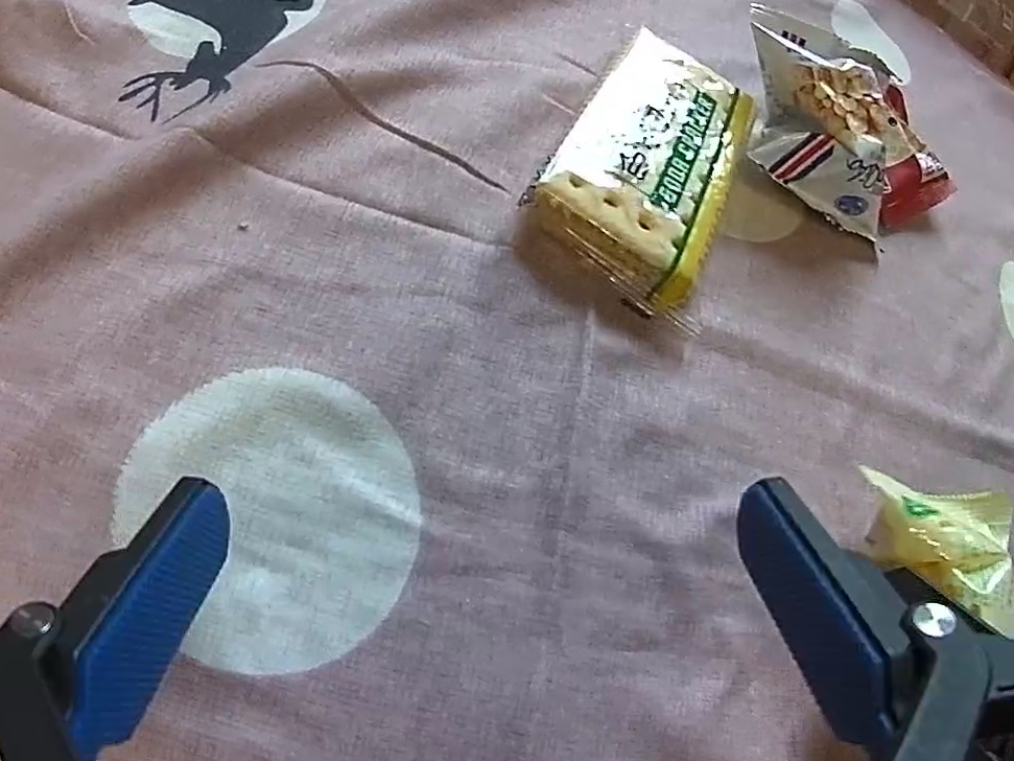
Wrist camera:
Question: If you listed the objects in the order a Hebrew reader scans a line, which comes first, the cracker pack or the red snack packet @ x=918, y=176?
Answer: The red snack packet.

Question: If the gripper drifted off the cracker pack and ended up over the red snack packet @ x=918, y=176, which way did it drift, right or left?
Answer: Right.

Question: If a hand at the photo's centre reaches for the silver peanut bag @ x=822, y=124, does it go left or right?
Answer: Right.

